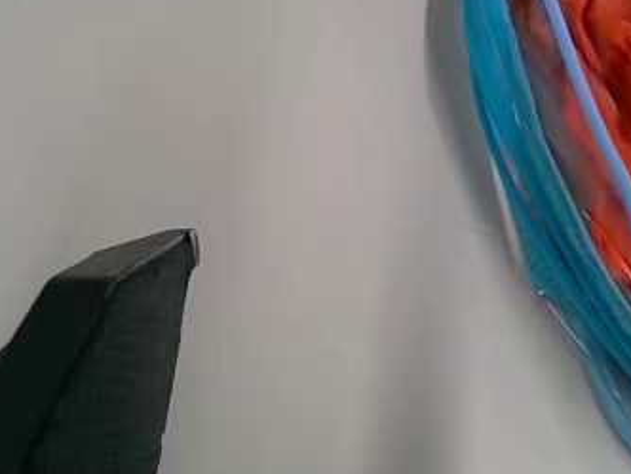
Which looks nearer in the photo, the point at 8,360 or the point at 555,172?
the point at 8,360

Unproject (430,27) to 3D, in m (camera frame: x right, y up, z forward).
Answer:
(0.034, 0.062, 0.217)

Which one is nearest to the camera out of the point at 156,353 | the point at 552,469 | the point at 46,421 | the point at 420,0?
the point at 46,421

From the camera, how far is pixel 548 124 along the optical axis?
0.174 m

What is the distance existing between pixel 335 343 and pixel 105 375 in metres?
0.102

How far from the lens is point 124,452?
7.7 centimetres

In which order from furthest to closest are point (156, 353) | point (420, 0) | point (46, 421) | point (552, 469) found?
point (420, 0), point (552, 469), point (156, 353), point (46, 421)

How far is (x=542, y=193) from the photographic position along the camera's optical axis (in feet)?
0.566

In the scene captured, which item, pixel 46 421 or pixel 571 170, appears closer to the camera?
pixel 46 421

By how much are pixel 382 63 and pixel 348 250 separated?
2.31 inches

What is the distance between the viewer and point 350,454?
0.524ft

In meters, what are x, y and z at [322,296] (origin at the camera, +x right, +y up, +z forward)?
(0.002, -0.013, 0.176)

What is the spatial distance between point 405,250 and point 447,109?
0.150 ft

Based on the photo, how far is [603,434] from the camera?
17.0cm

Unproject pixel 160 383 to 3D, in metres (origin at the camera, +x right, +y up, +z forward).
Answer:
(-0.018, -0.017, 0.089)

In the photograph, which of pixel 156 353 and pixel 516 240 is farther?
pixel 516 240

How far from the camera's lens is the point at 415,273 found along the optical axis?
0.596ft

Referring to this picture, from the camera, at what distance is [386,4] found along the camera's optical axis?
0.218m

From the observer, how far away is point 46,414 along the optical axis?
62mm

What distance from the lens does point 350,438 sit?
0.161 m

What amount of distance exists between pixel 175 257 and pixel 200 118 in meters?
0.102

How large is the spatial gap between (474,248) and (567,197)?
30 millimetres
